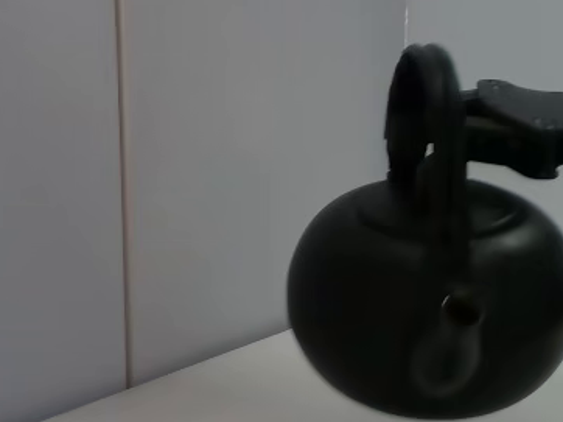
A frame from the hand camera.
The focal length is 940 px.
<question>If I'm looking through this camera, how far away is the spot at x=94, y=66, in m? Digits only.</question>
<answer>0.618</answer>
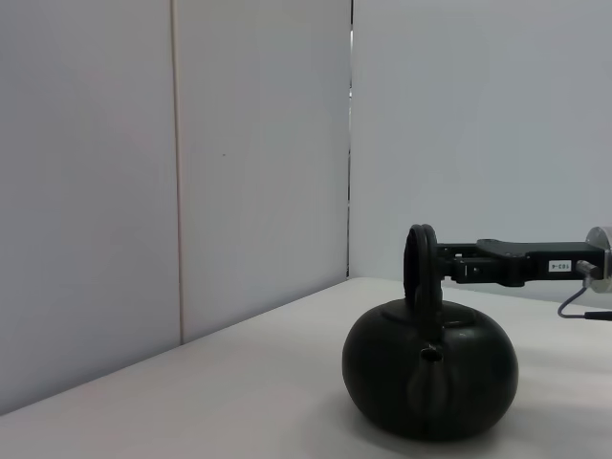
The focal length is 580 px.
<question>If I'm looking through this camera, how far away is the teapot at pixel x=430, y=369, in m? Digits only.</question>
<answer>0.407</answer>
